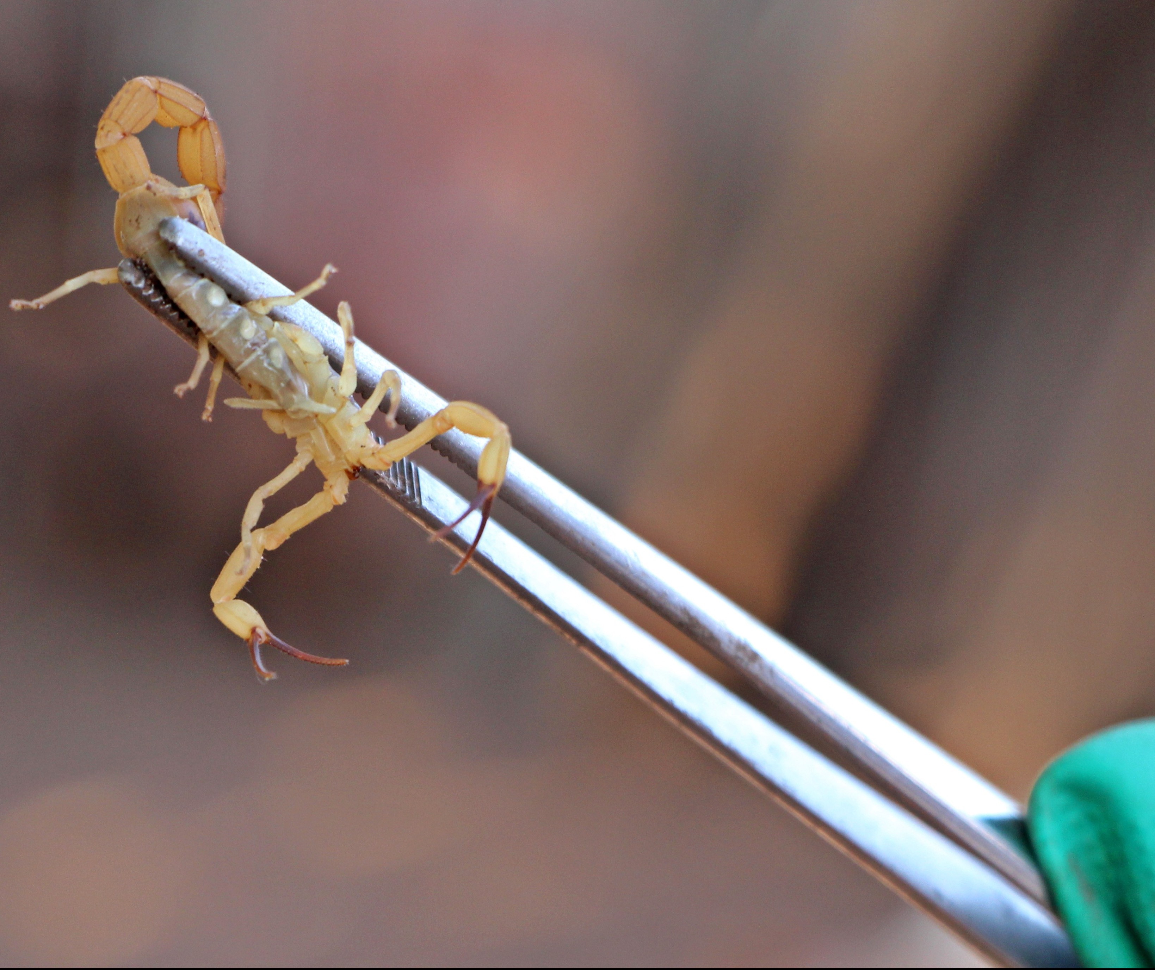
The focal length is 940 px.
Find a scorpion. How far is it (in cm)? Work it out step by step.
Location: (259, 349)
Edge pixels: (116, 99), (342, 663)
Size in pixels = sqrt((342 - 116)^2 + (663 - 99)^2) = 608 px
Actual size ≈ 6.0 cm
Distance = focal length * actual size / size in pixels = 940 * 6.0 / 608 = 9.3 cm
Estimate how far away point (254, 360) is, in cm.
9.1
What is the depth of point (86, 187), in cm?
12.2
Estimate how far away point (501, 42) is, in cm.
13.4
